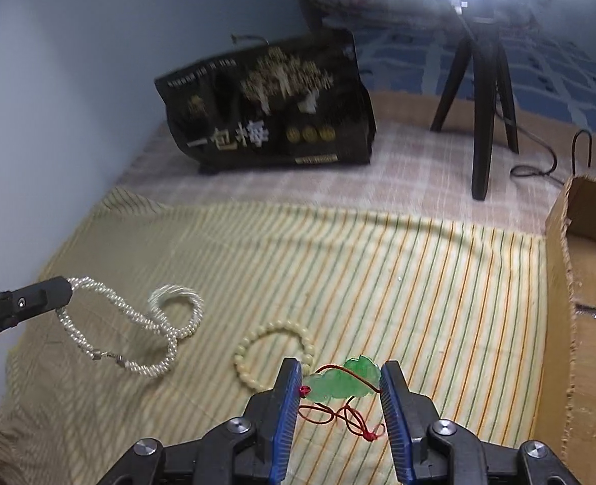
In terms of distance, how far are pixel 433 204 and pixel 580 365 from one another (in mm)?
192

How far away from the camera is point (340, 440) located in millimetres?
168

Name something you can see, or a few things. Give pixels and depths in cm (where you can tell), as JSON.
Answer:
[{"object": "ring-light tripod", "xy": [483, 101]}, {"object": "black printed bag", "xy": [273, 126], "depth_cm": 32.8}, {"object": "pearl necklace", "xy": [151, 323]}, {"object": "open cardboard box", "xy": [557, 288], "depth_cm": 15.1}, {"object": "green jade pendant", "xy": [360, 372]}, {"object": "cream bead bracelet", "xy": [273, 348]}]

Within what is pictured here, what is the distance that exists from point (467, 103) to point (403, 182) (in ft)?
0.723

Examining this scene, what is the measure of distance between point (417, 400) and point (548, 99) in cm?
62.2

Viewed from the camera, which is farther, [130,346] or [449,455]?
[130,346]

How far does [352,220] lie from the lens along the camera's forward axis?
0.915ft

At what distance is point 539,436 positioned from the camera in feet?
0.377

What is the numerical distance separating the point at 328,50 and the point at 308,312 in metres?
0.235

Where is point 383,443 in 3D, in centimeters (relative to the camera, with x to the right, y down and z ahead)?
(5.1, 12.3, 15.9)

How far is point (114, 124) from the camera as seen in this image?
466mm

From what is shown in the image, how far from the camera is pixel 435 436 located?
65mm

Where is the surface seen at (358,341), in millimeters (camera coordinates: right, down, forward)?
(42, 69, 209)

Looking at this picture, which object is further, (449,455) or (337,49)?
(337,49)

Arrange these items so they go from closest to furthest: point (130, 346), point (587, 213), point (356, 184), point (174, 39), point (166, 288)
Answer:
point (587, 213) → point (130, 346) → point (166, 288) → point (356, 184) → point (174, 39)

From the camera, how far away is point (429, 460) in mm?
60

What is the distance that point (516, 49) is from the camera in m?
0.596

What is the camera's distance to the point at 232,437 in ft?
0.232
